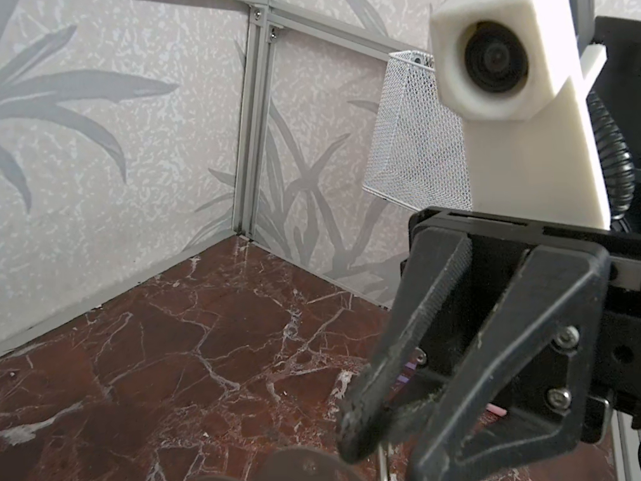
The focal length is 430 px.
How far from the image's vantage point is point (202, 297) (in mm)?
673

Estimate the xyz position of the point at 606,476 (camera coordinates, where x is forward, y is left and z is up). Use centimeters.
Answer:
(49.7, -37.8, -29.3)

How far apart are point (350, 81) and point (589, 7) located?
61.4cm

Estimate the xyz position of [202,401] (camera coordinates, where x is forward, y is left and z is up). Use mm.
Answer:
(515, 132, -177)

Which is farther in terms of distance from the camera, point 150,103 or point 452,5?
point 150,103

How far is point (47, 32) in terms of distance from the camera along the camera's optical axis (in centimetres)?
50.5

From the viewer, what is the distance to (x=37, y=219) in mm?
563

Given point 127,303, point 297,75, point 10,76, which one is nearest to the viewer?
point 10,76

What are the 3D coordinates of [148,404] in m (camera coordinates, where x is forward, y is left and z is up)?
(0.503, 0.187, -0.172)

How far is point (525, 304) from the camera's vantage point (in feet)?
0.378

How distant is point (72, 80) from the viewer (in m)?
0.544

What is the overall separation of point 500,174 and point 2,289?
591mm

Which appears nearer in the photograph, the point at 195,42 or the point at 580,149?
the point at 580,149

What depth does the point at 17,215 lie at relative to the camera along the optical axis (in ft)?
1.786

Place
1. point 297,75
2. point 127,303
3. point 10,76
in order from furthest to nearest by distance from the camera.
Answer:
point 297,75 → point 127,303 → point 10,76

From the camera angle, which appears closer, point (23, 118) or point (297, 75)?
point (23, 118)

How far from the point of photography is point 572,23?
0.358 ft

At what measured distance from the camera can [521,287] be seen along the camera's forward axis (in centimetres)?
12.0

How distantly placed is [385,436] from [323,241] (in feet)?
2.386

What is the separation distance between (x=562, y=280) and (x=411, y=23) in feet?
2.009

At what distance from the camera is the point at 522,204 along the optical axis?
15.4 cm

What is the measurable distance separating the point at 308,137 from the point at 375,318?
32.2 centimetres

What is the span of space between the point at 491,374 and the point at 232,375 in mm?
492
